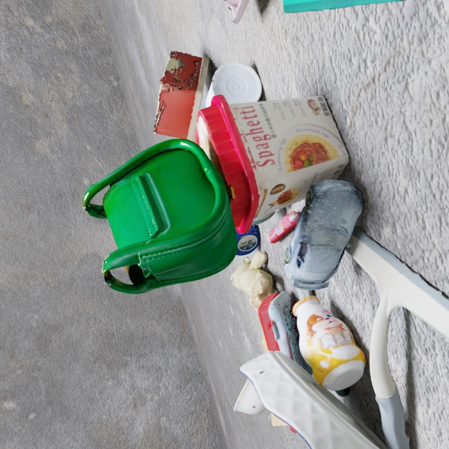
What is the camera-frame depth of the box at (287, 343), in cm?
83.1
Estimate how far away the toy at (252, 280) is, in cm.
92.9
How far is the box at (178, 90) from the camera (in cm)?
89.3
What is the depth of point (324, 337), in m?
0.625
